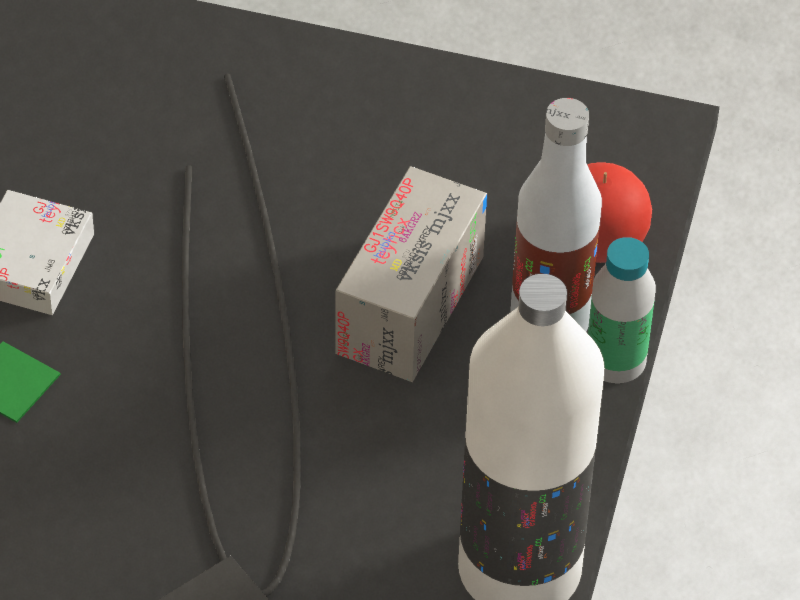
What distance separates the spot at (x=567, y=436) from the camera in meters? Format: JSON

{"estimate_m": 2.04}

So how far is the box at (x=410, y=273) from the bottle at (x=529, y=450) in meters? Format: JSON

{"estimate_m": 0.29}

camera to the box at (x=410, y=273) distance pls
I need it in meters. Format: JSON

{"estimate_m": 2.29}

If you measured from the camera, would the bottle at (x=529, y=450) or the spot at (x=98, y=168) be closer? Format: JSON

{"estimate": "bottle at (x=529, y=450)"}

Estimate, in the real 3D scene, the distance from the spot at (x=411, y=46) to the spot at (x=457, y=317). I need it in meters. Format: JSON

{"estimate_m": 0.28}

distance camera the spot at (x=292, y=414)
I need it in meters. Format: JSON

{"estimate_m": 2.30}

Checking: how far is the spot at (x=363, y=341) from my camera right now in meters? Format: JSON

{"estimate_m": 2.32}

